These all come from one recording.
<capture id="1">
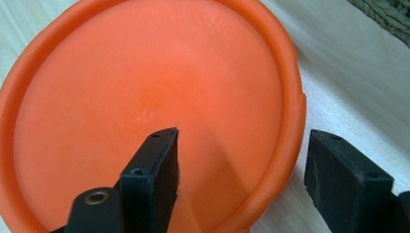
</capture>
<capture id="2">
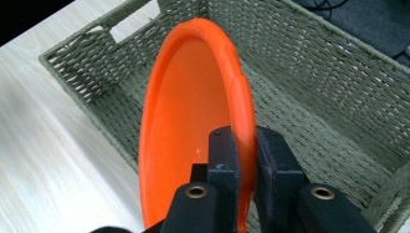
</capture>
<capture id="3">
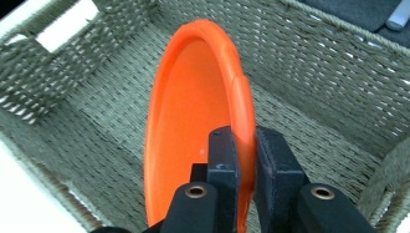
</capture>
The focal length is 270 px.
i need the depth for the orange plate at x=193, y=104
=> Approx. 19.8 cm.
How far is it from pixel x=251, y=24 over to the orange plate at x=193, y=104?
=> Approx. 16.3 cm.
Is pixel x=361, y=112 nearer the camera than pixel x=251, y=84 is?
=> Yes.
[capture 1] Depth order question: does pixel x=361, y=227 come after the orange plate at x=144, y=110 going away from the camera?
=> No.
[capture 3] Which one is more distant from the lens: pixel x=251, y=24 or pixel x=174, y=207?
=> Pixel x=251, y=24.
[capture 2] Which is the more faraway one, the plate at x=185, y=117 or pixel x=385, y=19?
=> Pixel x=385, y=19.
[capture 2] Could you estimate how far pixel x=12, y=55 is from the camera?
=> Approx. 50.2 cm.
